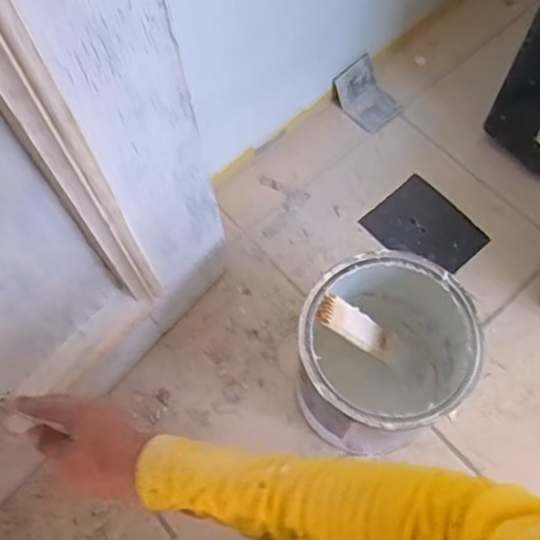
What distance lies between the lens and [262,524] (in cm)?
40.2

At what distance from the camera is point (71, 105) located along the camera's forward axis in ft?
1.245

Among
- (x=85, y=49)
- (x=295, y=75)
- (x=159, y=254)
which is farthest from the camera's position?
(x=295, y=75)

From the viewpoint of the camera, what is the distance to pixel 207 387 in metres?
0.729

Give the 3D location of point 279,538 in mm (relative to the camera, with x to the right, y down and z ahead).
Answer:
(7, 186, 401)

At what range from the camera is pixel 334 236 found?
804 millimetres

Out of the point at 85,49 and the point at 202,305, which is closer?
the point at 85,49

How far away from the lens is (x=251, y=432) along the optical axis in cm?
70.9

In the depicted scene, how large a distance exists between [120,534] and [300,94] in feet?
2.037

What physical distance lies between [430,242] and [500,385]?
0.205 m

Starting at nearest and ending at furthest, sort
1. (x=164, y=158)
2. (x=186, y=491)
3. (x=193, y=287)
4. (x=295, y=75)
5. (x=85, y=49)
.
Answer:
(x=85, y=49), (x=186, y=491), (x=164, y=158), (x=193, y=287), (x=295, y=75)

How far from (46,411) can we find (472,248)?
0.568m

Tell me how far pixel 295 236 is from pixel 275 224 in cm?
3.2

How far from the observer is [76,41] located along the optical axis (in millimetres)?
353

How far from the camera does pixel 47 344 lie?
1.891 feet

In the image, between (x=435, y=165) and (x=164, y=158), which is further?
(x=435, y=165)

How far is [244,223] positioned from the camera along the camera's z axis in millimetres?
818

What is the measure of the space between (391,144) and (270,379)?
396 millimetres

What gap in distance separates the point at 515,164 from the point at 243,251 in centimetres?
40.9

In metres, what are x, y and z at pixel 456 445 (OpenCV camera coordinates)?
(0.223, 0.210, 0.692)

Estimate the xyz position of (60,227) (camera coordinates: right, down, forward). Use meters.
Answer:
(-0.176, -0.036, 0.485)

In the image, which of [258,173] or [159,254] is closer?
[159,254]

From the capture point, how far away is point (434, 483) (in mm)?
361
